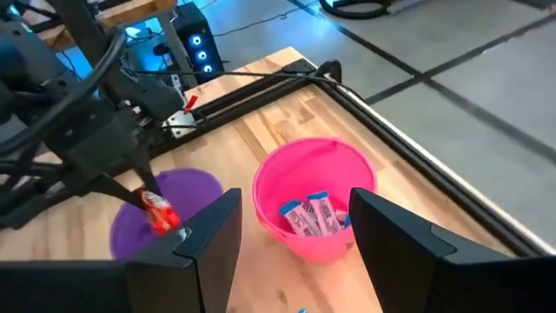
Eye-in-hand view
(1) The pink cup at (313, 209): how do the jaws need to move on all three axes to get there? Answer in a sentence.
Solution: The displacement from the fingertips to the pink cup at (313, 209) in the end-effector frame is 4.4 cm to the right, 16.8 cm down and 27.1 cm forward.
